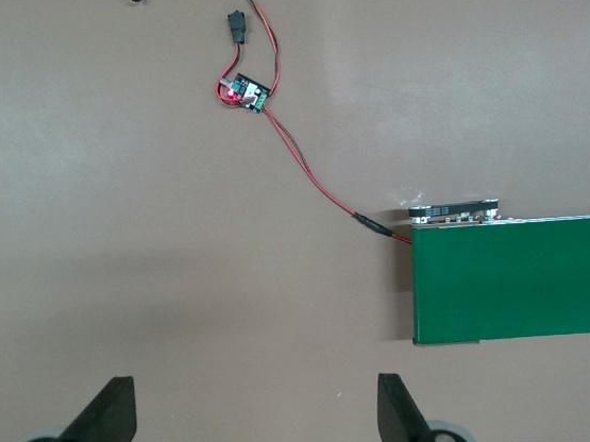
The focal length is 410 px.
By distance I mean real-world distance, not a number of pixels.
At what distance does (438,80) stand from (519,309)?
31.4 centimetres

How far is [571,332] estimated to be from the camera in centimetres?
51.8

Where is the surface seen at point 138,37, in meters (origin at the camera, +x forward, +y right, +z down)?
(0.542, -0.207, -0.243)

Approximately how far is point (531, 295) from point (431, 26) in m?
0.368

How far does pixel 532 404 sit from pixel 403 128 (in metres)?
0.450

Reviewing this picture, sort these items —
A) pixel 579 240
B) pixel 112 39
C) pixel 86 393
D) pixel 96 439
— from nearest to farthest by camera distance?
pixel 96 439, pixel 579 240, pixel 112 39, pixel 86 393

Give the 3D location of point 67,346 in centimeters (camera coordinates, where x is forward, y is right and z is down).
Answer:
(59.1, -33.6, 18.6)

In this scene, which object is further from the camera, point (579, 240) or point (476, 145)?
point (476, 145)

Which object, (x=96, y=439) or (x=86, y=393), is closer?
(x=96, y=439)

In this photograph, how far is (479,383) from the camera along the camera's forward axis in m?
0.605

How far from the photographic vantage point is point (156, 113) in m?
0.554

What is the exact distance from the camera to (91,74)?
547 mm

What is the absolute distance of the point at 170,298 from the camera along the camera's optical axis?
0.584 metres

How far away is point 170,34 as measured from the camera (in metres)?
0.542

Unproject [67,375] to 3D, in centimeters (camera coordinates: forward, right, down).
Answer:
(59.6, -33.9, 23.1)

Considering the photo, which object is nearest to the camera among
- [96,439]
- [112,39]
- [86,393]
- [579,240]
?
[96,439]

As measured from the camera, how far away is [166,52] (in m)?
0.545

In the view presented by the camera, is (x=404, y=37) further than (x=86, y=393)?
No

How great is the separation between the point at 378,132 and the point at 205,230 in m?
0.273

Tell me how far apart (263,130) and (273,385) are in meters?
0.368

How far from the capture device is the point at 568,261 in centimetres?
51.0

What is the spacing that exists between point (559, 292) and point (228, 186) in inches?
17.55

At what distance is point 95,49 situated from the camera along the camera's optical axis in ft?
1.781
